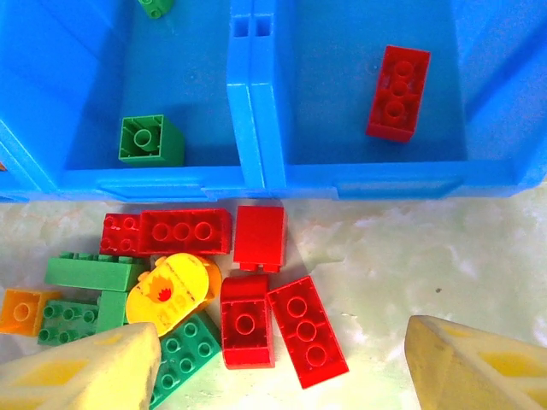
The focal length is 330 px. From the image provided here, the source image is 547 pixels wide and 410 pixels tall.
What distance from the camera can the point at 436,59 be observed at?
0.26 meters

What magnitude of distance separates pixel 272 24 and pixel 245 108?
42mm

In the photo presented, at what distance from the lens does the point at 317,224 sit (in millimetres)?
249

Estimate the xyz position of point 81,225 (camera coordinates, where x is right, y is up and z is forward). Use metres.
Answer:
(-0.162, -0.017, 0.275)

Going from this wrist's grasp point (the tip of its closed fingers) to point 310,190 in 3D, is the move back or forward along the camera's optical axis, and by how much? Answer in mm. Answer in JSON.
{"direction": "forward", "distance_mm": 111}

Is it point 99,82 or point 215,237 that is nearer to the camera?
point 215,237

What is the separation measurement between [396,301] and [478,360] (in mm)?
174

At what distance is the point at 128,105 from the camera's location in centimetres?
28.8

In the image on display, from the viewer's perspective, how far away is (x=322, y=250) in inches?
9.63

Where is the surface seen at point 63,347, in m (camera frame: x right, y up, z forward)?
(-0.049, -0.032, 0.075)

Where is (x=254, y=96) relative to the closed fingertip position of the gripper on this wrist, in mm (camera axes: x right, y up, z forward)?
(-12, 88, 66)

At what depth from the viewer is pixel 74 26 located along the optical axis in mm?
237

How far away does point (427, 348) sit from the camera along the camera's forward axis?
8.0cm

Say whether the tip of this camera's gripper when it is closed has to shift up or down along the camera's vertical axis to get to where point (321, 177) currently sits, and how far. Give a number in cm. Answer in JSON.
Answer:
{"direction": "up", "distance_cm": 5.3}

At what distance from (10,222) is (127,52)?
180 mm

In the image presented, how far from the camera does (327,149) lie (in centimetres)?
25.7

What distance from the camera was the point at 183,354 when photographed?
0.22 meters

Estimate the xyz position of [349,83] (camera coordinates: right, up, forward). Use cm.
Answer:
(5.9, 9.8, 26.6)

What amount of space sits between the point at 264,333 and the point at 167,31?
0.886ft

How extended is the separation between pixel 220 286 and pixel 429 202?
0.17 meters

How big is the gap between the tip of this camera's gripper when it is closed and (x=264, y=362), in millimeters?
140

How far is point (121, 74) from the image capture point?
11.38 inches

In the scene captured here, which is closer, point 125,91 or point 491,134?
point 491,134

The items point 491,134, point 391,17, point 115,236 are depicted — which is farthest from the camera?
point 391,17

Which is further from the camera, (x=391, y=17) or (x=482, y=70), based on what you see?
(x=391, y=17)

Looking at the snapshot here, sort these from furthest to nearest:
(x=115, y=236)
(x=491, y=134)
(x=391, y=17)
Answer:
(x=391, y=17), (x=115, y=236), (x=491, y=134)

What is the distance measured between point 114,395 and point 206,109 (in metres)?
0.24
